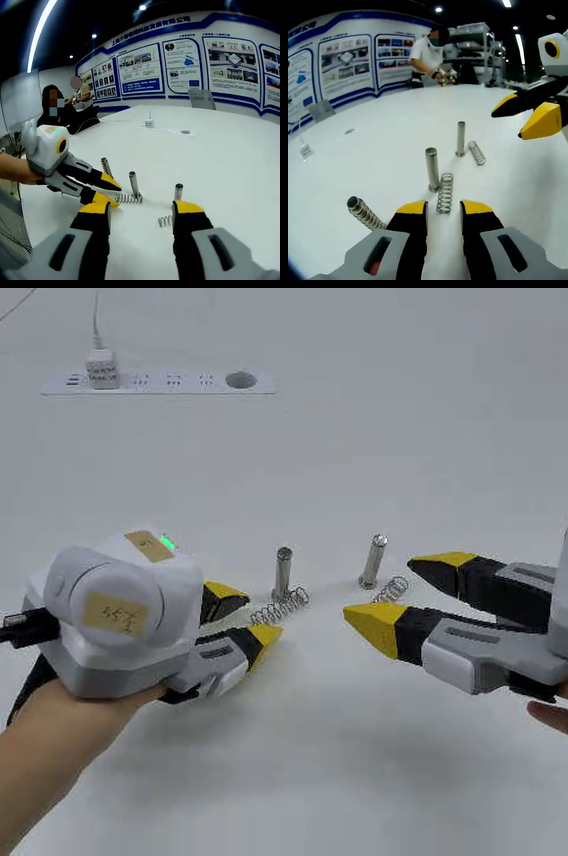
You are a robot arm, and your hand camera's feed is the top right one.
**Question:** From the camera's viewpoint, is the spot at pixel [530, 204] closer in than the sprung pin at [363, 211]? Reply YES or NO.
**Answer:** NO.

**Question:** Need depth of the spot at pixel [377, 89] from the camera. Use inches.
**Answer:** Estimated at 78.2 in.

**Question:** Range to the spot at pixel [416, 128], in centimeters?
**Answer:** The depth is 31.4 cm.

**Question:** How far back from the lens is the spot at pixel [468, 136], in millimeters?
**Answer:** The depth is 254 mm.

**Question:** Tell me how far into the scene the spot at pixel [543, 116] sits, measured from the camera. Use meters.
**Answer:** Depth: 0.068 m.

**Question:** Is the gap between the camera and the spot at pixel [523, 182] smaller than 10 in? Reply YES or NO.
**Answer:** YES.

